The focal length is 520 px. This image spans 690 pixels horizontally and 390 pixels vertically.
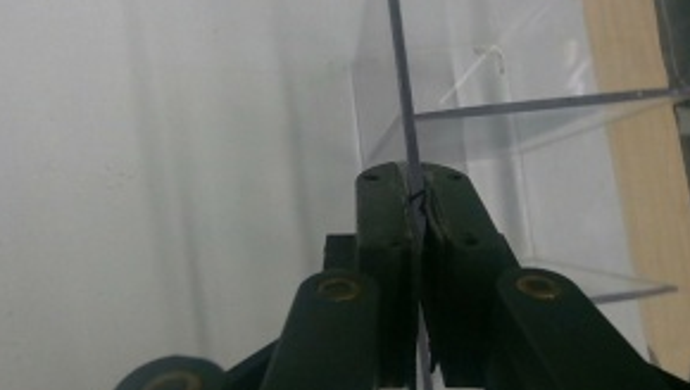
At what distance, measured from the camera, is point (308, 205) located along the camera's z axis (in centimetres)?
18.0

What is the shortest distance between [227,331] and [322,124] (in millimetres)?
77

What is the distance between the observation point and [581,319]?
6.5 cm

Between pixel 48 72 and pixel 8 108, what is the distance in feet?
0.048

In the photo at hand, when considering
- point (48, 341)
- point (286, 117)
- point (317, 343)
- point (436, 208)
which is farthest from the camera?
point (286, 117)

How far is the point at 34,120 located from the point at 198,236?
2.23 inches

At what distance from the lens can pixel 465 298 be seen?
79 mm

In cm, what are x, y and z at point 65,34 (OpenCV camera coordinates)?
(-8.2, -4.7, 15.3)

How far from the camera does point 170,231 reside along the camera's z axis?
0.160m

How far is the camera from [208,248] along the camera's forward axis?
0.540 ft

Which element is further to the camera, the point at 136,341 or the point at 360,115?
the point at 360,115

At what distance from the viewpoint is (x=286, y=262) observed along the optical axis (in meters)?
0.175

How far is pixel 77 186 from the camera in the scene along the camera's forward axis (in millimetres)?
151

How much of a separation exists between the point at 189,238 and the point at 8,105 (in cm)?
6.2

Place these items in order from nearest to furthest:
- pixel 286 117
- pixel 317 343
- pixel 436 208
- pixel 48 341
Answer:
pixel 317 343, pixel 436 208, pixel 48 341, pixel 286 117

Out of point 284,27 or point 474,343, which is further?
point 284,27

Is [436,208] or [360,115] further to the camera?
[360,115]

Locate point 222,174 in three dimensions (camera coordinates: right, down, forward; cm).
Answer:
(-4.0, -0.7, 16.9)

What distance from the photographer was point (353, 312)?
2.72 inches

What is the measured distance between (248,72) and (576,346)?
14.2 centimetres

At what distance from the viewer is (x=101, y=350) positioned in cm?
15.0

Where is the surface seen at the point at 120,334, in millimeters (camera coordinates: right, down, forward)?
(-65, 40, 152)

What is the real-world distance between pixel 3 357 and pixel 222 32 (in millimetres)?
114
